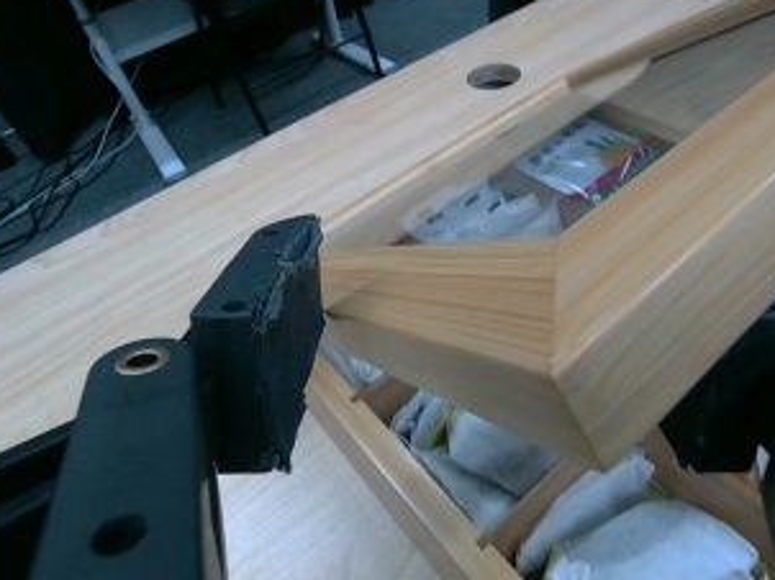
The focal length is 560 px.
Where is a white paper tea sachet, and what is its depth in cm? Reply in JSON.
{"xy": [609, 491], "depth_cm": 19.2}
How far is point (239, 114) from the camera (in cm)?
191.0
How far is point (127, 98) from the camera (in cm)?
174.9
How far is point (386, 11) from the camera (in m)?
2.349
